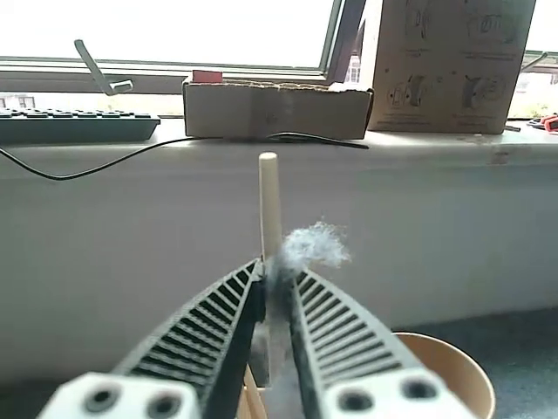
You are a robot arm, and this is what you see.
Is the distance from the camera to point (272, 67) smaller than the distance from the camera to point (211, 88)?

Nope

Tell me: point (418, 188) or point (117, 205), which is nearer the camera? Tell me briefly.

Checking point (418, 188) against point (117, 205), the one with less depth is point (117, 205).

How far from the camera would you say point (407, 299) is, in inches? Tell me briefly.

The z-distance from the camera to point (407, 299) is 20.9 inches.

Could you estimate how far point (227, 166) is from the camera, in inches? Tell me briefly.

The depth of point (227, 166) is 15.0 inches.

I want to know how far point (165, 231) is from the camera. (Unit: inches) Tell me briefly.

The distance between the lens and point (165, 231) is 16.0 inches.

